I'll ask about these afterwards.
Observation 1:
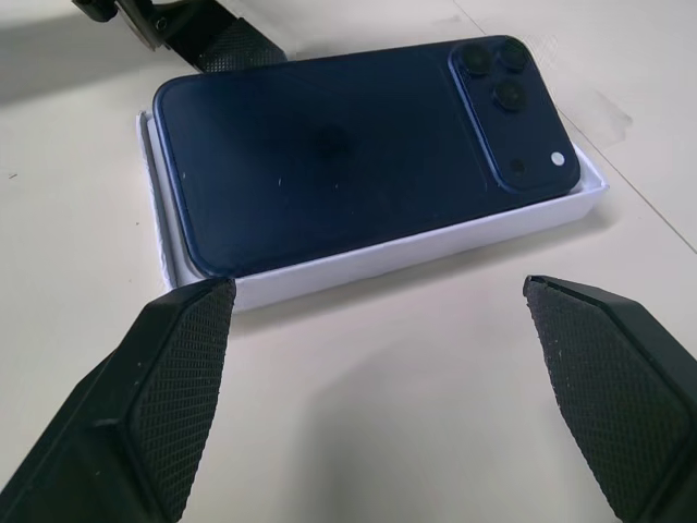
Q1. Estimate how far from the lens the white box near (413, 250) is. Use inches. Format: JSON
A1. {"result_in": 7}

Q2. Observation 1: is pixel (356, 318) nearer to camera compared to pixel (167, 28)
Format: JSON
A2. {"result": true}

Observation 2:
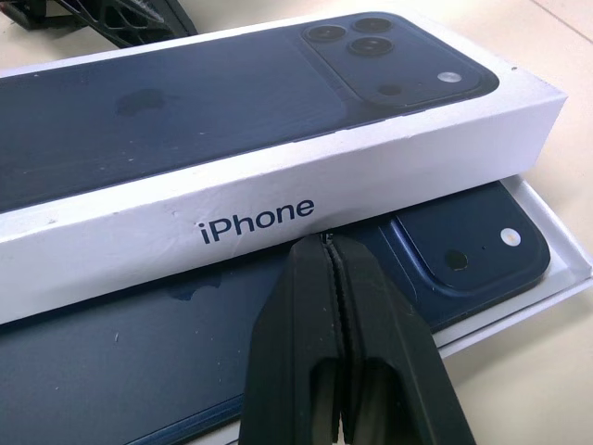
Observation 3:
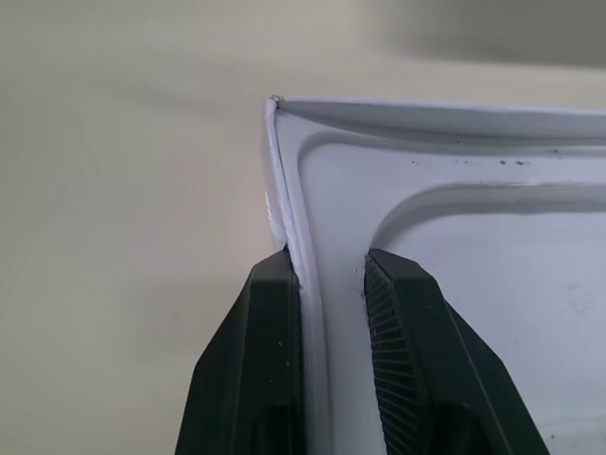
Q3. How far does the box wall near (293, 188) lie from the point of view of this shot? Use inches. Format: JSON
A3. {"result_in": 4}

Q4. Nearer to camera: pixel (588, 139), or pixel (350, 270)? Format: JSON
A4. {"result": "pixel (350, 270)"}

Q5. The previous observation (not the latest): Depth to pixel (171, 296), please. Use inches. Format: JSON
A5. {"result_in": 4}

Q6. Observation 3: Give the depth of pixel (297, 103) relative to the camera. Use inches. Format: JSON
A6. {"result_in": 4}

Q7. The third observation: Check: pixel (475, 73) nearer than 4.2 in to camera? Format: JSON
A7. {"result": false}

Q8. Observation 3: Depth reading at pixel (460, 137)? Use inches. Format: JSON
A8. {"result_in": 5}

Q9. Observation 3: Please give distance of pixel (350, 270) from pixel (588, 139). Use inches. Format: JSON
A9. {"result_in": 3}

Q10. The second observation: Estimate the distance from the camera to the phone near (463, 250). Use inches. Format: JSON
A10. {"result_in": 4}

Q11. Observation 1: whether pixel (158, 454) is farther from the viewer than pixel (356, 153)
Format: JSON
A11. {"result": false}

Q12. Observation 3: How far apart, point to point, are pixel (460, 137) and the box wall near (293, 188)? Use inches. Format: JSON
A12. {"result_in": 2}

